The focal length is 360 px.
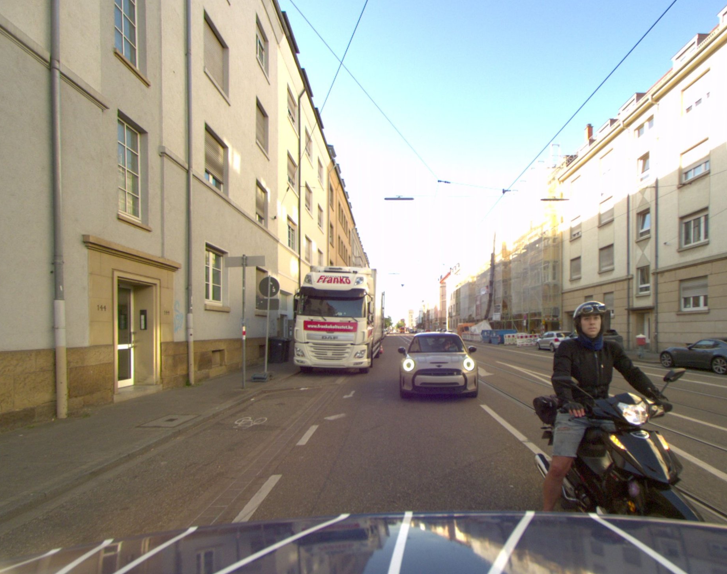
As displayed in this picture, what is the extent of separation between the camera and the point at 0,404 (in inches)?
208

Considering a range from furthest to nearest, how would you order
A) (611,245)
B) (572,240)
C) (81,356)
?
(572,240) > (611,245) > (81,356)

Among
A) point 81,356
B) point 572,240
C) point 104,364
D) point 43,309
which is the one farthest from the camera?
point 572,240

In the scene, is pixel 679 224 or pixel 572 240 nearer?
pixel 679 224

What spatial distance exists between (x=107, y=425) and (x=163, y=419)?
2.47 ft

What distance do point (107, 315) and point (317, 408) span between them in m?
4.24

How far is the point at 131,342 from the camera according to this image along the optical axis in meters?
8.42

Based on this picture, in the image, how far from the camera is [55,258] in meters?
6.28

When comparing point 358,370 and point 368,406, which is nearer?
point 368,406

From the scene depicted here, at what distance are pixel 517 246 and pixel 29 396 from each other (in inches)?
1471

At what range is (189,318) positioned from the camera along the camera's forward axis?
9.71 metres

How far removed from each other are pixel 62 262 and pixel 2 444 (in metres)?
2.76

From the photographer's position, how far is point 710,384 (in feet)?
29.9

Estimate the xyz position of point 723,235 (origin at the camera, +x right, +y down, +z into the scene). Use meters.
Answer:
(16.11, -2.37, 14.46)

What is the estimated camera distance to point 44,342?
6.03m

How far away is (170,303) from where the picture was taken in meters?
9.14

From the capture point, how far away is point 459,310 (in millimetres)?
77457

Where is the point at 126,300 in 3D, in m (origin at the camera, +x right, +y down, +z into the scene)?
(-4.97, 0.36, 8.45)

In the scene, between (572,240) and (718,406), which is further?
(572,240)

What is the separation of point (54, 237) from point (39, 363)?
6.29 ft

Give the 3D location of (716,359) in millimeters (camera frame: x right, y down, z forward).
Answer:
(11968, 2377, 10471)

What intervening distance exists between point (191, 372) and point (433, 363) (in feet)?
21.1

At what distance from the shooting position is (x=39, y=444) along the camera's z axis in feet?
17.2
